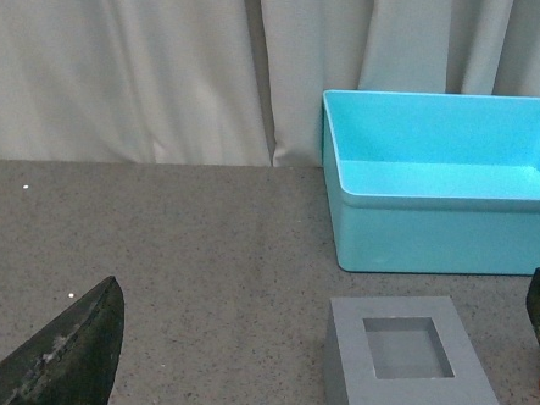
If we only count the gripper's forward direction, how far is the box seen at (496, 218) from the fingertips? around 29.1cm
If we only count the gripper's forward direction, how far is the square-recess cube seen at (407, 400) from the fingertips? around 10.7cm
If I want the fingers aimed exactly at the square-recess cube seen at (407, 400), how do I shift them without going forward? right 6.8cm, then down 17.6cm
Should you shift left or right to be lined up with the box seen at (496, 218)? right
